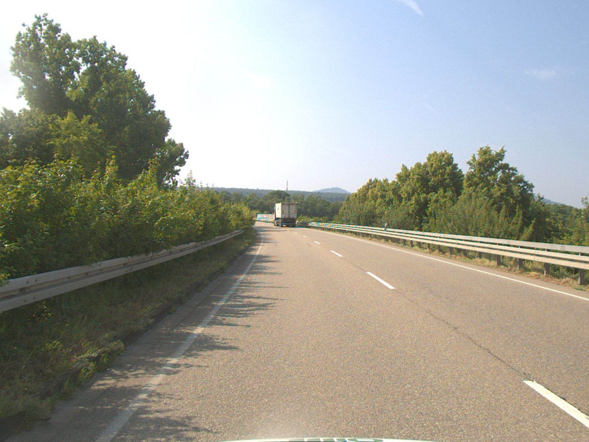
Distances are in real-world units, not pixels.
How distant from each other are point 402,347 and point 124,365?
3198mm

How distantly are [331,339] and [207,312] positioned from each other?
9.84 feet

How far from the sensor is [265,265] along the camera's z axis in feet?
64.7

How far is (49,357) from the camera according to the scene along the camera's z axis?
560 cm

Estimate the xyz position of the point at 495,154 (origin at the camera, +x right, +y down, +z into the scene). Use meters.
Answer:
(16.05, -5.09, 47.18)

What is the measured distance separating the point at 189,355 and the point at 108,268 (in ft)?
11.6

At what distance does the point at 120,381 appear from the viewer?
575 cm

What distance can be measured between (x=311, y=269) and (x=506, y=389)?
13007 mm

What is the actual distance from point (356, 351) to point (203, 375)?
2.01 metres

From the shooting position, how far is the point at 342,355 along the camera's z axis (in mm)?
6705

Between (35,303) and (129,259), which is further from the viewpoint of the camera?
(129,259)

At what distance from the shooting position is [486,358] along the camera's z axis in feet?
21.7

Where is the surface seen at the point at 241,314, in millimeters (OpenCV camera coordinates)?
(-867, 1450, 9750)

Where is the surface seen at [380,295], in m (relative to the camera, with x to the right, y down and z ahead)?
(1.75, 1.43, 12.02)

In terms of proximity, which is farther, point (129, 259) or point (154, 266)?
point (154, 266)

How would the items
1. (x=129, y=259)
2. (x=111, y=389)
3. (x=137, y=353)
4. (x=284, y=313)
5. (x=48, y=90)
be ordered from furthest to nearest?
(x=48, y=90) → (x=129, y=259) → (x=284, y=313) → (x=137, y=353) → (x=111, y=389)

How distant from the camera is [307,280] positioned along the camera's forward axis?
15.1m

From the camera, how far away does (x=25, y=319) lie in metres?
6.68

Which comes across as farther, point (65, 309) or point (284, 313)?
point (284, 313)

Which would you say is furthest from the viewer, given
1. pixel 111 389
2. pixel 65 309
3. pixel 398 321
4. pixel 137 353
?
pixel 398 321

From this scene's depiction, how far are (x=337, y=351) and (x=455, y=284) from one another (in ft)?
25.0

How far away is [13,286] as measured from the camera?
6.22 m

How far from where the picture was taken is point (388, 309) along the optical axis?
32.9 ft
